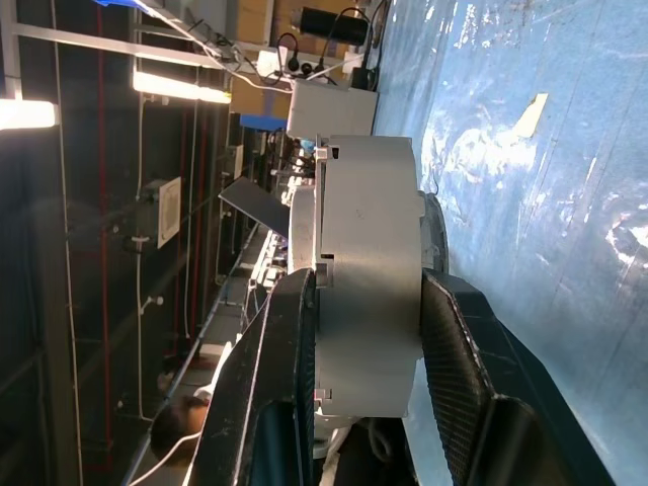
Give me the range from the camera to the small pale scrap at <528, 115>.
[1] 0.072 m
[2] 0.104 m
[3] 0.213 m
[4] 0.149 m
[3]
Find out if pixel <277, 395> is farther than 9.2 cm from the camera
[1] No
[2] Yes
[1]
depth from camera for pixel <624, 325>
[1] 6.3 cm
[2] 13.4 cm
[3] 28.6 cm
[2]
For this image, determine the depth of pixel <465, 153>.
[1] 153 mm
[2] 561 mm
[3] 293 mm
[3]
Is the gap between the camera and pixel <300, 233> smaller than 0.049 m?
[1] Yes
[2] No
[2]
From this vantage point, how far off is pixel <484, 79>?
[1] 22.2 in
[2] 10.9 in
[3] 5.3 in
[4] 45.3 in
[2]
